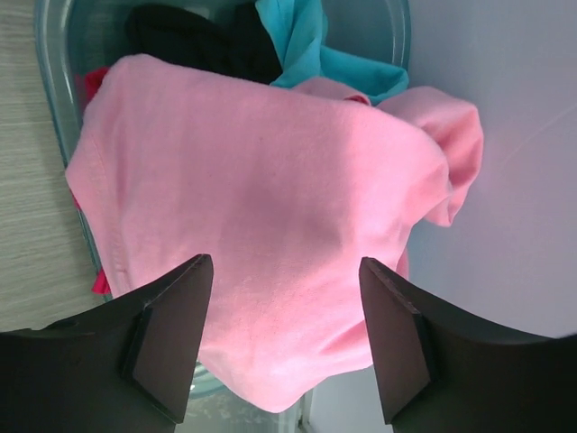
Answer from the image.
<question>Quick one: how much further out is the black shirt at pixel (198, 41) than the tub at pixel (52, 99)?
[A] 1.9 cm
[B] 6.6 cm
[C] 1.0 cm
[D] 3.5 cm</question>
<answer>[B] 6.6 cm</answer>
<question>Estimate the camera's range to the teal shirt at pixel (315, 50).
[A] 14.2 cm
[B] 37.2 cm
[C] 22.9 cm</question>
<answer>[C] 22.9 cm</answer>
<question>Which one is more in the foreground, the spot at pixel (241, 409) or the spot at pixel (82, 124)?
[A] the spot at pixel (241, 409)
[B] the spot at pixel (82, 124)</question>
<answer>[B] the spot at pixel (82, 124)</answer>
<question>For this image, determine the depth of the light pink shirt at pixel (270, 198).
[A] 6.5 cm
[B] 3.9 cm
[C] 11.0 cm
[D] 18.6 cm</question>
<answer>[D] 18.6 cm</answer>
